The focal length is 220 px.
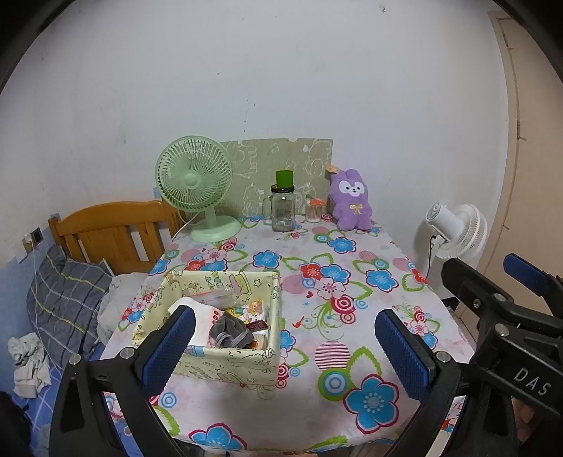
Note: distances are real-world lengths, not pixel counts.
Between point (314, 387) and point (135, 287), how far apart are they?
586 mm

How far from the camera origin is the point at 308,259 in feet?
1.801

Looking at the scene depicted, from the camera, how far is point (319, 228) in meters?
0.702

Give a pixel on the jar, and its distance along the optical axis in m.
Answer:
(282, 209), 0.654 m

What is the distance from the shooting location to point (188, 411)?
217 mm

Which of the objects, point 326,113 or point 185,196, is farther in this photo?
point 326,113

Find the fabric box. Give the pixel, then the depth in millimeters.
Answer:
(225, 366), 235 millimeters

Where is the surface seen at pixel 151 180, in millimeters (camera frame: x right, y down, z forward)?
(-517, -254, 703)

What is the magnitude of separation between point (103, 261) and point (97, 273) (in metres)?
0.096

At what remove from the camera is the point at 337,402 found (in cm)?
23.8

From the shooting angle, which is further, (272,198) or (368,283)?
(272,198)

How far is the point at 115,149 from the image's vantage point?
0.616m

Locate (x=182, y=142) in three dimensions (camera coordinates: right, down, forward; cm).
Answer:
(-25.3, -25.9, 45.6)

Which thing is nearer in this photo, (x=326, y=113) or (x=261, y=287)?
(x=261, y=287)

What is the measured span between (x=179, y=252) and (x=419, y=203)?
95.6cm

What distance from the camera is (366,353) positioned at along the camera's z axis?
306 mm

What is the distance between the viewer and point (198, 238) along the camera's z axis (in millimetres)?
652

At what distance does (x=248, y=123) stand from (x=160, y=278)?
553mm

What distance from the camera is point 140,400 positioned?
0.044 m
